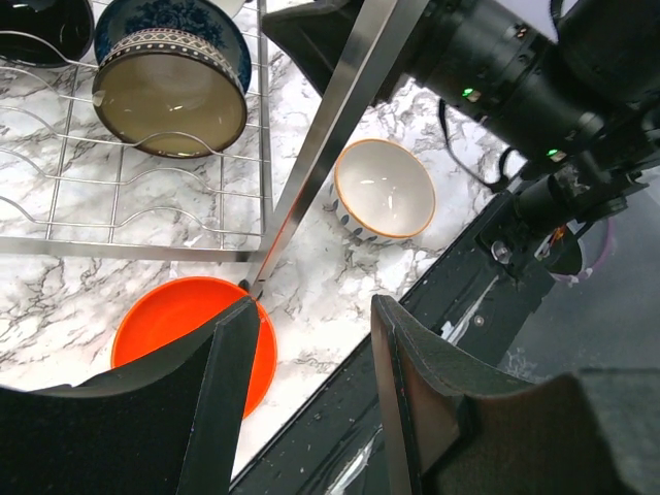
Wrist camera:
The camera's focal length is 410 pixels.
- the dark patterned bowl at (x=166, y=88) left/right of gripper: left
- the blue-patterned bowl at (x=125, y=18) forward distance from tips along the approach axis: 240 mm
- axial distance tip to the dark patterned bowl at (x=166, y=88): 229 mm
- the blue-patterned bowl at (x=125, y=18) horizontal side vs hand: left
